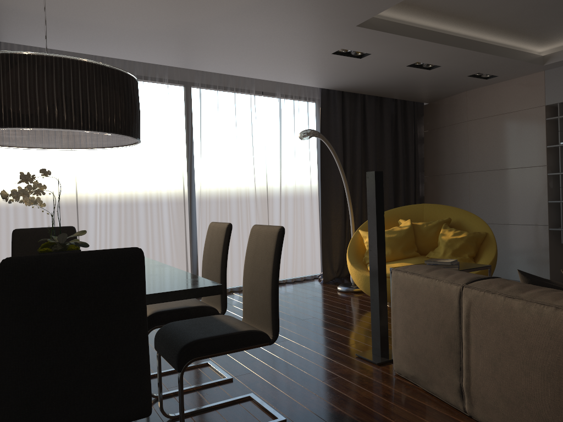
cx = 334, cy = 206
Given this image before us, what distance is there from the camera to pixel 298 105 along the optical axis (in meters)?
6.49

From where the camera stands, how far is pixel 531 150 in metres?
5.78

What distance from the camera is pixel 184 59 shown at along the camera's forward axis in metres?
4.72

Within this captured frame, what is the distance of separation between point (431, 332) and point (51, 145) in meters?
2.22

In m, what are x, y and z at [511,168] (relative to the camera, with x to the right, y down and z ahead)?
(2.20, -0.47, 6.03)

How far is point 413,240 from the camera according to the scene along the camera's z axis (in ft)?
16.5

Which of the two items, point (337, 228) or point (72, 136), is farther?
point (337, 228)

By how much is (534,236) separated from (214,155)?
155 inches

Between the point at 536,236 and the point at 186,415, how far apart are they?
4.62 m

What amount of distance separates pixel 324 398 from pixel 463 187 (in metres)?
4.64

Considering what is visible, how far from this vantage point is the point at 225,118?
586 centimetres

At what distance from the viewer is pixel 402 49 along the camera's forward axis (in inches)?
182

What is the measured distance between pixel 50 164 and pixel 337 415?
149 inches

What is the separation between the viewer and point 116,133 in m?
2.18

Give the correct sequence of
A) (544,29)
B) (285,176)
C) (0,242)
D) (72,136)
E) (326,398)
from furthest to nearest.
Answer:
(285,176)
(544,29)
(0,242)
(326,398)
(72,136)

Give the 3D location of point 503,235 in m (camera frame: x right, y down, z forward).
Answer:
(2.15, 0.37, 6.16)

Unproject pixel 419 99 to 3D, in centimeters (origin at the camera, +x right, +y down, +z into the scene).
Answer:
(124, -155, 702)

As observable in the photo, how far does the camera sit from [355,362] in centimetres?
322

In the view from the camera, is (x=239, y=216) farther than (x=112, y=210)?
Yes

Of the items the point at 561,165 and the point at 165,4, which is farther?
the point at 561,165

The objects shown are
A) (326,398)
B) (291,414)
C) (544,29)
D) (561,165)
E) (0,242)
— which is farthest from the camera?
(561,165)

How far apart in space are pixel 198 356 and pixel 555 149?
499 centimetres

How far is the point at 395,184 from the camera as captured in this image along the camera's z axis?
725 centimetres
